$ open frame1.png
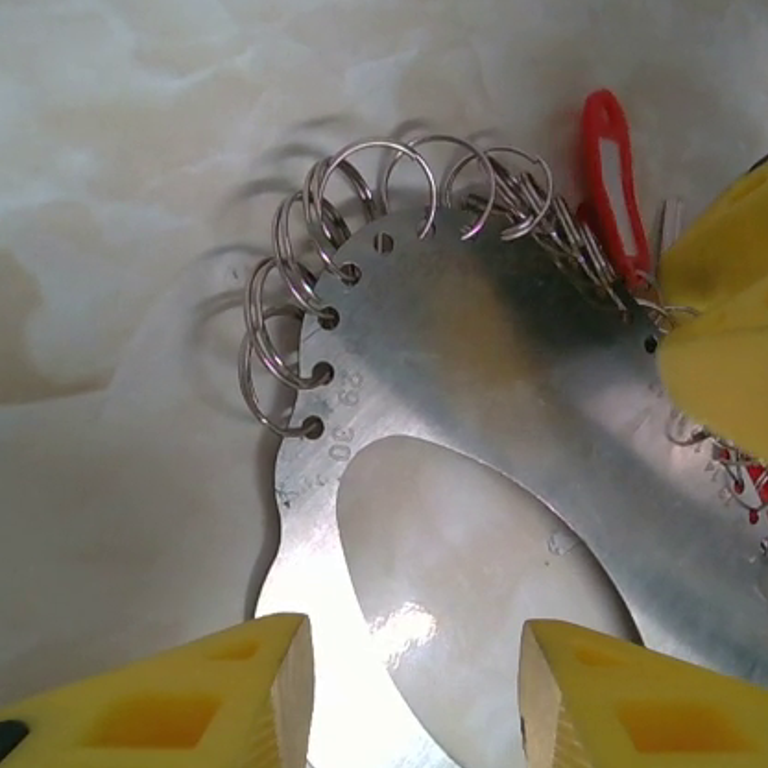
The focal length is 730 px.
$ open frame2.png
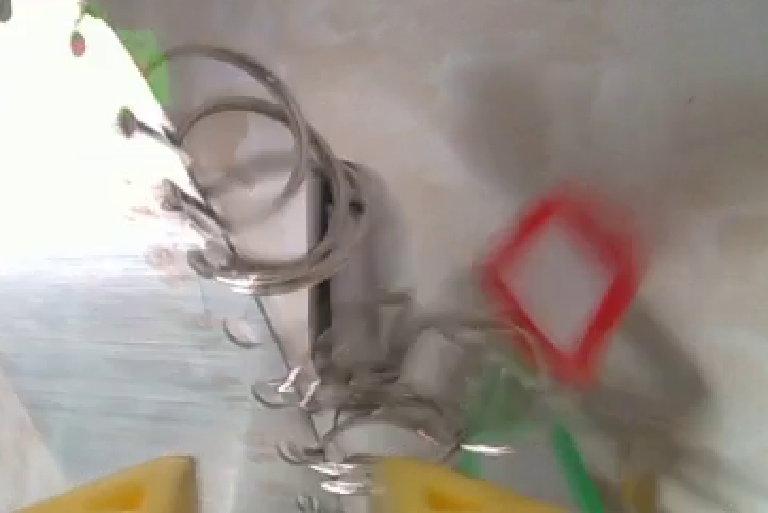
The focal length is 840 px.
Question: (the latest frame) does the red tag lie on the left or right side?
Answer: Right

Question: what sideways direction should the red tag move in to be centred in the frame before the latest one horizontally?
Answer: Left

